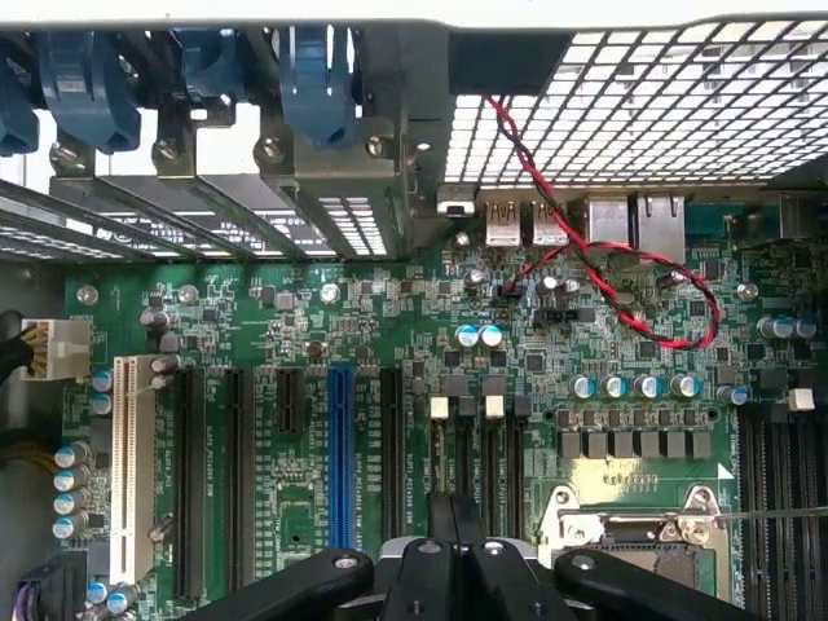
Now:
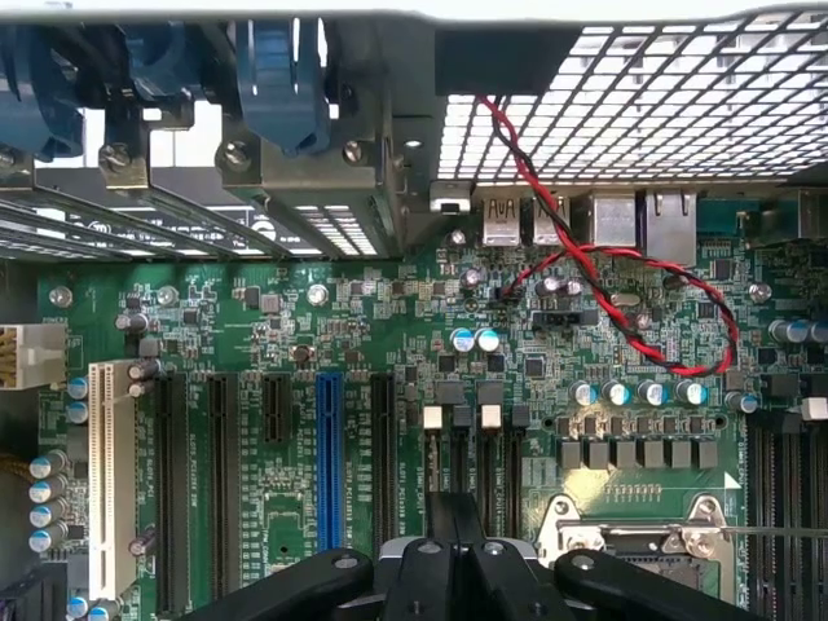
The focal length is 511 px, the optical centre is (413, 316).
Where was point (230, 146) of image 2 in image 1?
[268, 140]
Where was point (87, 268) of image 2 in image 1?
[112, 269]
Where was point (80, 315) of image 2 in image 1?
[105, 312]
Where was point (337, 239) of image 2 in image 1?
[352, 237]
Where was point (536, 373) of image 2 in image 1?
[536, 368]
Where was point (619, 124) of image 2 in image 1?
[609, 128]
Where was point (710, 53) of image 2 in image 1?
[685, 61]
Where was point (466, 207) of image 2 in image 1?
[470, 210]
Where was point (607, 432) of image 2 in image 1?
[605, 424]
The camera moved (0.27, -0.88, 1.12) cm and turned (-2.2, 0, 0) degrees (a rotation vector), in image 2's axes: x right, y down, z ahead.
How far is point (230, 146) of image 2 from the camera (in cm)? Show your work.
In image 1: (268, 140)
Lens distortion: small
Corrected for the turn = (268, 140) rotated by (2.2, 0, 0) degrees = (266, 118)
Parallax in x = 266 - 230 = 36 px
Pixels from centre = 266 - 413 = -147 px
Depth = (focal length · move right - pixels from centre · move ahead) / parallax = (511 · 0.27 - (-147) · 1.12) / 36 = (137.97 - (-164.64)) / 36 = 302.61 / 36 = 8.4 cm
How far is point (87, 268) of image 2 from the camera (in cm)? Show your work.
In image 1: (112, 269)
Lens distortion: small
Corrected for the turn = (112, 269) rotated by (2.2, 0, 0) degrees = (111, 249)
Parallax in x = 111 - 87 = 24 px
Pixels from centre = 111 - 413 = -302 px
Depth = (focal length · move right - pixels from centre · move ahead) / parallax = (511 · 0.27 - (-302) · 1.12) / 24 = (137.97 - (-338.24)) / 24 = 476.21 / 24 = 19.8 cm
